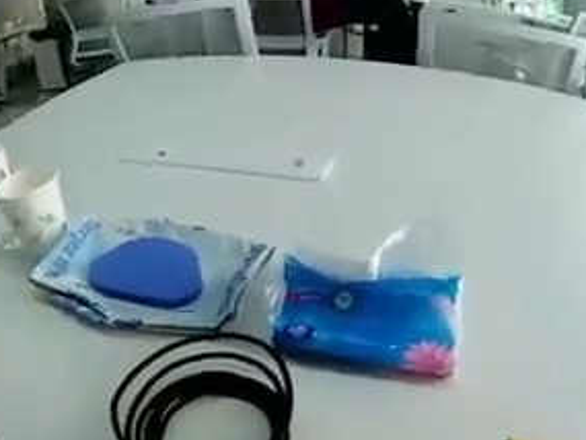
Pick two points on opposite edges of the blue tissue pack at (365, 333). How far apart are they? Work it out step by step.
Physical span ≈ 6.2 cm
Opposite edges: (362, 364), (372, 278)
Apparent span = √((372 - 362)² + (364 - 278)²) = 87 px
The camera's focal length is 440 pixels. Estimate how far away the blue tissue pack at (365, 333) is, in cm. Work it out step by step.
Distance = focal length · physical span / apparent span = 440 · 6.2 / 87 = 31.4 cm
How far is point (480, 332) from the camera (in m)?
0.32
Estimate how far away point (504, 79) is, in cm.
87.2
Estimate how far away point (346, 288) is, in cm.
31.4
